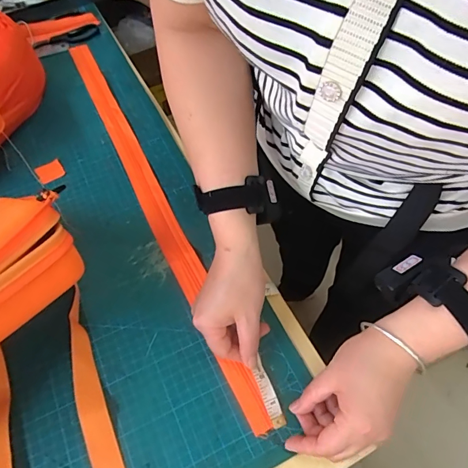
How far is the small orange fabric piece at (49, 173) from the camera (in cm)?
55.0
